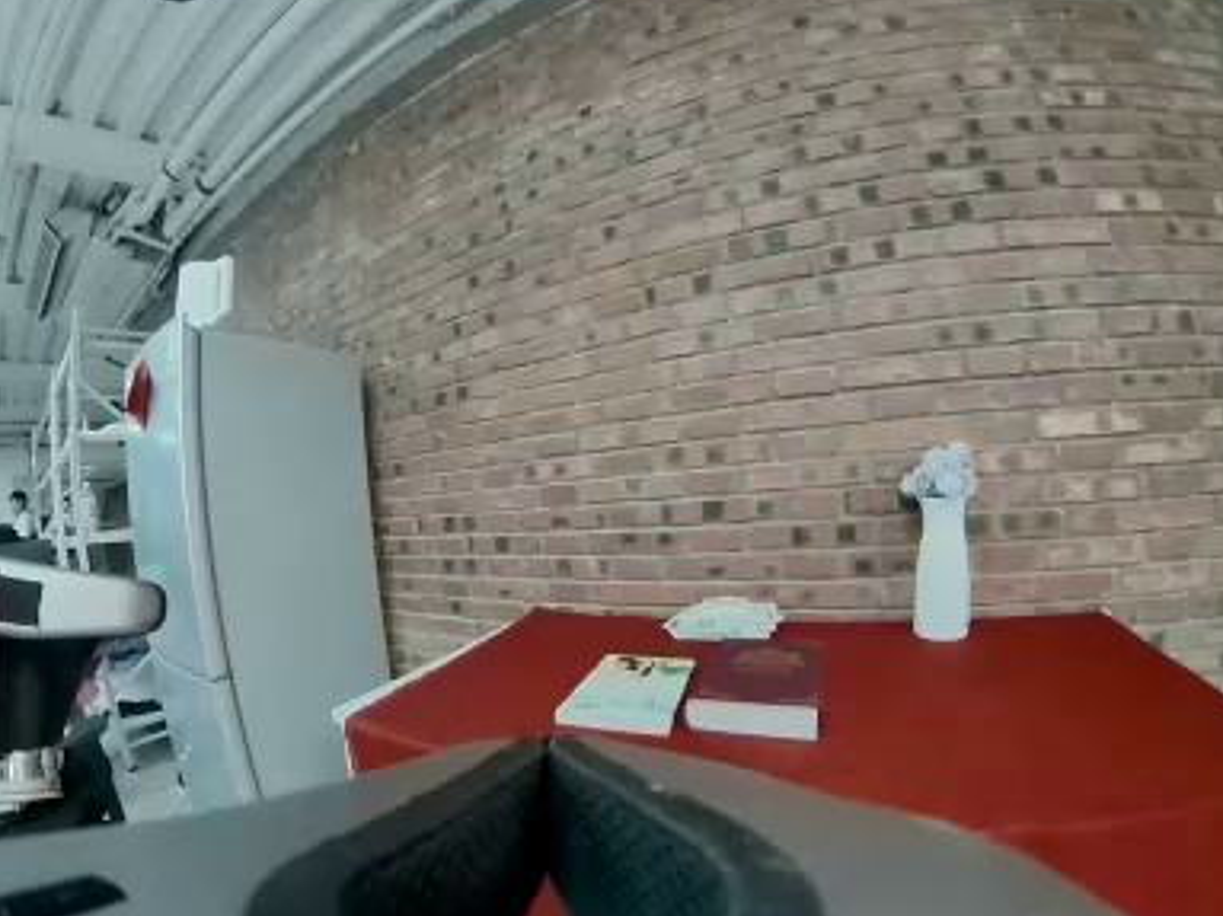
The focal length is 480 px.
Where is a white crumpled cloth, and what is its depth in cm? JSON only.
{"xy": [726, 620], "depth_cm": 81.7}
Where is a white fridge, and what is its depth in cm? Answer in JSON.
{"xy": [279, 560], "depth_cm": 111.1}
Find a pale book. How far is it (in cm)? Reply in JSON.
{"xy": [627, 694], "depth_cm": 63.5}
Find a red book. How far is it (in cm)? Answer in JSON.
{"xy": [761, 694], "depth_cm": 51.7}
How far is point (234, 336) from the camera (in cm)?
101.9
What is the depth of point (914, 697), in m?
0.510
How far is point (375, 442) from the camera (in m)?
1.452
